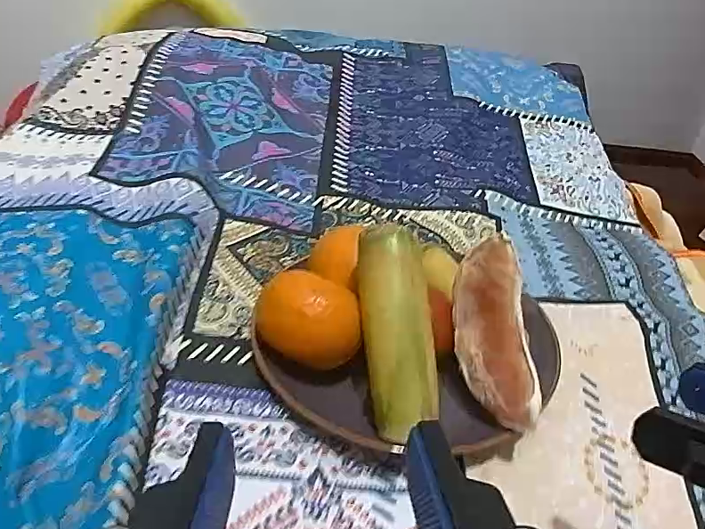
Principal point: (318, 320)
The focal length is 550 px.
Estimate the camera-relative 3D coordinates of the bread roll. Units: centimetres. Axes: x right, y down, z forward.
=> (9.2, 2.2, 28.4)
